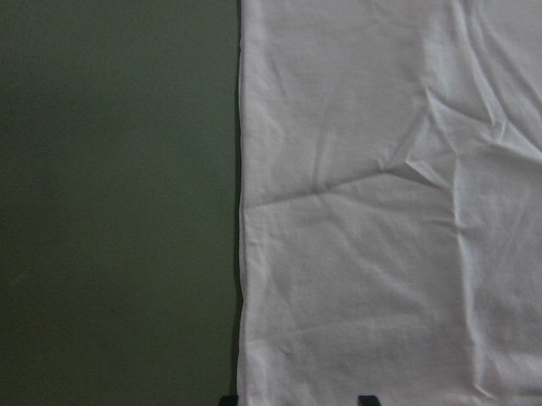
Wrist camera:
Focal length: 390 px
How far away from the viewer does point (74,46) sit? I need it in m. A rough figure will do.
0.19 m.
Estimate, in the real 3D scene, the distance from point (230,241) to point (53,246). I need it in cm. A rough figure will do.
8 cm.
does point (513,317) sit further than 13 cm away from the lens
Yes.
